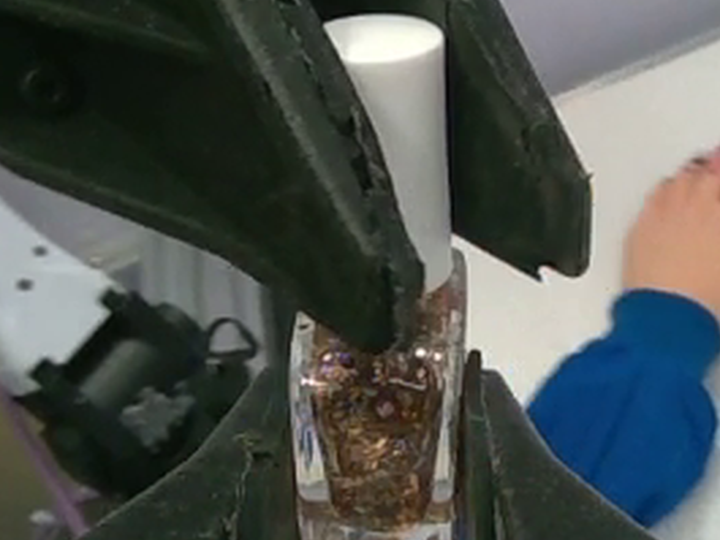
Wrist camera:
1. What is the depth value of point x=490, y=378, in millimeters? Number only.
141
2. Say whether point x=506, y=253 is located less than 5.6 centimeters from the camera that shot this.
no
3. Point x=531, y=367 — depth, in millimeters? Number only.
592
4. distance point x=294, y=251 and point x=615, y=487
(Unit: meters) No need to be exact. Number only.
0.37
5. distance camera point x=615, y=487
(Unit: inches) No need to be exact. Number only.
18
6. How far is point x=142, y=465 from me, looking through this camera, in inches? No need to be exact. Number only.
21
